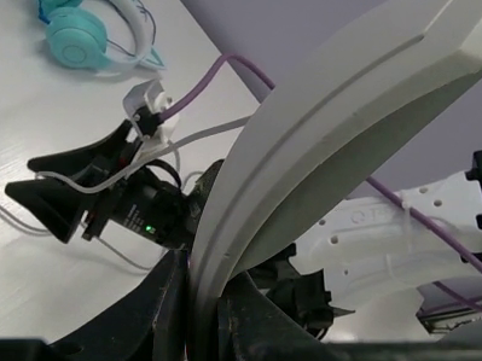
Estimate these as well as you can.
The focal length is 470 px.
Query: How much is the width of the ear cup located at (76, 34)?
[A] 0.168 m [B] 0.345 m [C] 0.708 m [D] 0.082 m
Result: D
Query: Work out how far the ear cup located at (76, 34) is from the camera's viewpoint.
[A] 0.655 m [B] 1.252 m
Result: A
